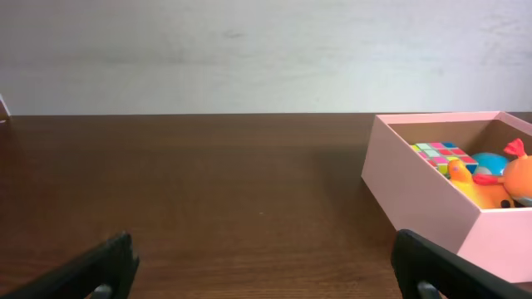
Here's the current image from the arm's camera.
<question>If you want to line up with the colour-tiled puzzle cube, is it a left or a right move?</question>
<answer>right</answer>
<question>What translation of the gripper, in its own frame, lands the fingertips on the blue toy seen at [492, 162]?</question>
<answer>right 29.3 centimetres, then down 9.4 centimetres, then forward 23.3 centimetres</answer>
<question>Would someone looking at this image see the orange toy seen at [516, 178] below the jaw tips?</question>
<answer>no</answer>
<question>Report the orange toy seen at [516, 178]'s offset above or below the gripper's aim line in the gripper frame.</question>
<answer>down 7.2 centimetres</answer>
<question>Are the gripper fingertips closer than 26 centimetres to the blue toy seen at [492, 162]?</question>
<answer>no</answer>
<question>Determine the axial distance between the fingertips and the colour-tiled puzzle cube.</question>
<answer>25.6 centimetres</answer>
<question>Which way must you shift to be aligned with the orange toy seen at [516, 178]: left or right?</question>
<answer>right</answer>
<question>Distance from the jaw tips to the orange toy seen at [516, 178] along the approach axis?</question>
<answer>15.9 centimetres</answer>
